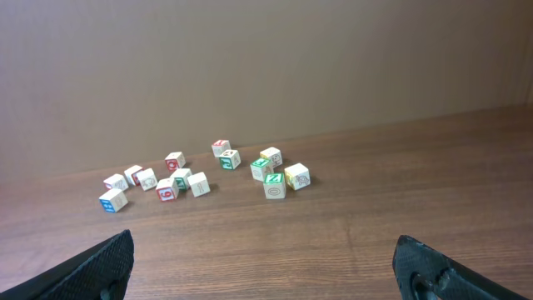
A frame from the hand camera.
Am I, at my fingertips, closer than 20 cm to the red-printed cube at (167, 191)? no
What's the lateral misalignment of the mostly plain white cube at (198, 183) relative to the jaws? 11.8 cm left
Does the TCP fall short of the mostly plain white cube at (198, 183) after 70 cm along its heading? no
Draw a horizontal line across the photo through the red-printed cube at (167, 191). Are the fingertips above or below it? below
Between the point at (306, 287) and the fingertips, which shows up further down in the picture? the point at (306, 287)
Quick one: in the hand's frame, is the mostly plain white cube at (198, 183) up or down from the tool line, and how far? 18.2 cm down
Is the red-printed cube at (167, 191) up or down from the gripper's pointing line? down
